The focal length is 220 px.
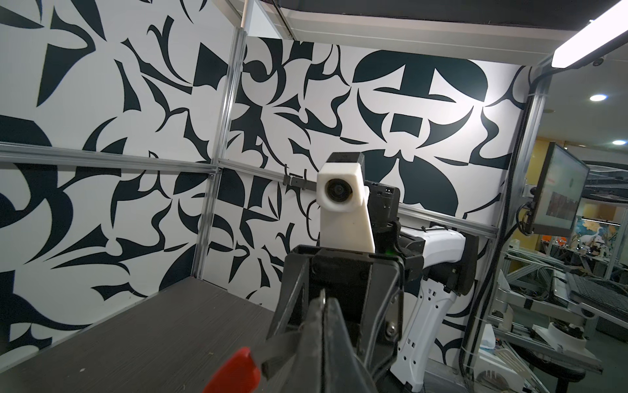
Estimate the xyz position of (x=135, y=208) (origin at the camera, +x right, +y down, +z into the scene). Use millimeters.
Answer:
(-555, 57, 649)

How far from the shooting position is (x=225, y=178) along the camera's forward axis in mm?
910

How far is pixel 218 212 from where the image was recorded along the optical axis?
0.919 metres

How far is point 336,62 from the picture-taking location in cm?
79.6

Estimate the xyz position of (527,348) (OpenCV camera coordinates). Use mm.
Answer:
(937, 690, 1004)

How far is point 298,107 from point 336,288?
2.451 ft

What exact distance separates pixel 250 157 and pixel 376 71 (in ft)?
1.824

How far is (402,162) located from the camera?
2.442 ft

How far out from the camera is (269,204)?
0.863m

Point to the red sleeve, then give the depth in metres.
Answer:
[237,370], 0.100 metres

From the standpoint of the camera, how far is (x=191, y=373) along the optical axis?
0.509 metres

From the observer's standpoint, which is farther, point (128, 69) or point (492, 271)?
point (492, 271)

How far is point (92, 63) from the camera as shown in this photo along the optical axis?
0.485 metres

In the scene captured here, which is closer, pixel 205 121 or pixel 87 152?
pixel 87 152

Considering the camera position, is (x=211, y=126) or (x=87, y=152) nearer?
(x=87, y=152)

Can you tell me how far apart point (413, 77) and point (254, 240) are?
0.805 meters

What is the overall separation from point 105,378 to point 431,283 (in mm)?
709

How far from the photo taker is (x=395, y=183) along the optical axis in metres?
0.749
